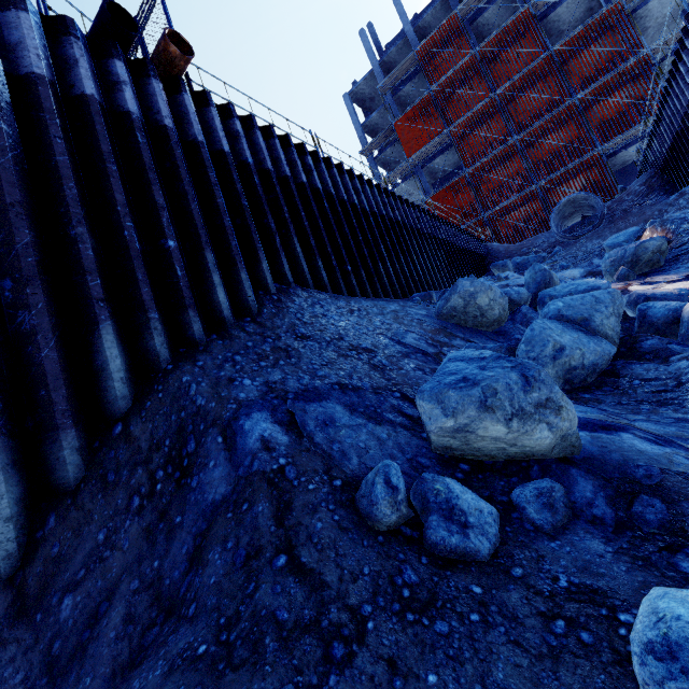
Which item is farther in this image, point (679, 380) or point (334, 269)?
point (334, 269)

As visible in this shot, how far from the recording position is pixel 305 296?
19.2ft

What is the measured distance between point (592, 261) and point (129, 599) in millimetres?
14592

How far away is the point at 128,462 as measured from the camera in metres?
3.09

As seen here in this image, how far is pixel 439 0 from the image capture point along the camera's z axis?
30281 mm

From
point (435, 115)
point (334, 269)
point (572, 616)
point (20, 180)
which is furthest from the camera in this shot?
point (435, 115)

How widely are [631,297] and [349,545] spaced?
7.24m

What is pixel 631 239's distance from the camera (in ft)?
38.7

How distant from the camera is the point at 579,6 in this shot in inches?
1025

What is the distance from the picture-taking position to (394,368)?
420 cm

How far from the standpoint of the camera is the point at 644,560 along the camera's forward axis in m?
1.76

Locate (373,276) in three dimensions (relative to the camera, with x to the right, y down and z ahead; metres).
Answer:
(0.70, -1.68, 8.46)

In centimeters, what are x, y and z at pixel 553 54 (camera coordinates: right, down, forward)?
(1462, -2025, 2405)

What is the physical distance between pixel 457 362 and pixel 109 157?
15.7 ft

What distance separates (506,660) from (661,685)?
74 centimetres

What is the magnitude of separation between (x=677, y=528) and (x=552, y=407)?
32.9 inches

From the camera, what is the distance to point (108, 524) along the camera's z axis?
9.00ft

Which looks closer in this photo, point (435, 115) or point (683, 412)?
point (683, 412)

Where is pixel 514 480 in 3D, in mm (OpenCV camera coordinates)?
(1245, 1000, 2529)

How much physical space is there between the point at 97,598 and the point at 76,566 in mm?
338

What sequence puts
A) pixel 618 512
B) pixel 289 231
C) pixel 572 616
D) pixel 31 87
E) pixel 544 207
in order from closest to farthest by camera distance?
pixel 572 616 → pixel 618 512 → pixel 31 87 → pixel 289 231 → pixel 544 207

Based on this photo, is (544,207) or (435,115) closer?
(544,207)

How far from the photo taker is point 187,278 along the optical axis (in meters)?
4.57
